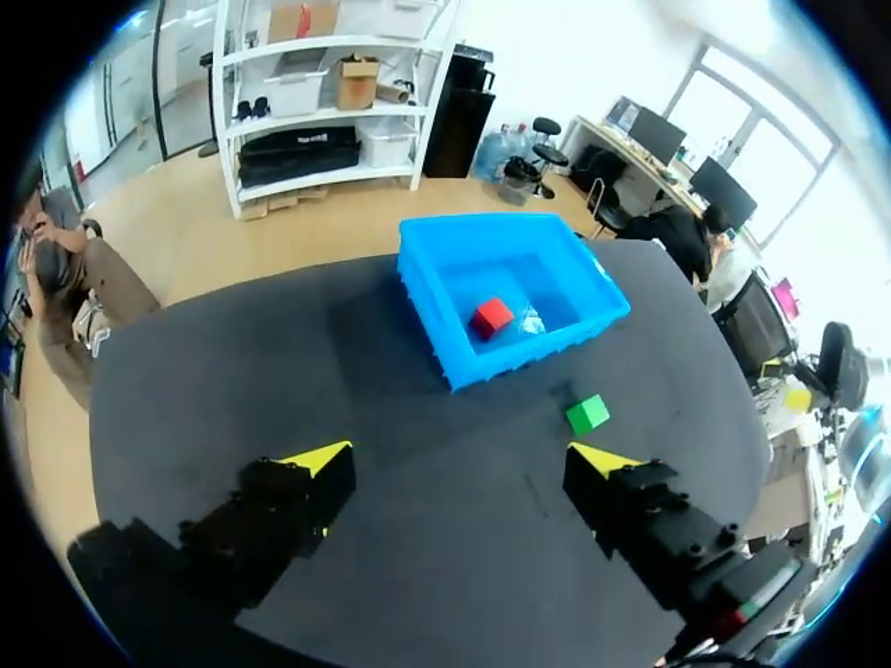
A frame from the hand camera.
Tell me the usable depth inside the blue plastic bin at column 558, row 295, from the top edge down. 68 mm
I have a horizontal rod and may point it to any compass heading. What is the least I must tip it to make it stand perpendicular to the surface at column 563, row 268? 2°
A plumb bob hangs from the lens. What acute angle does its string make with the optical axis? 35°
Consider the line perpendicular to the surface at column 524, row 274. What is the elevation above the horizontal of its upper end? 87°
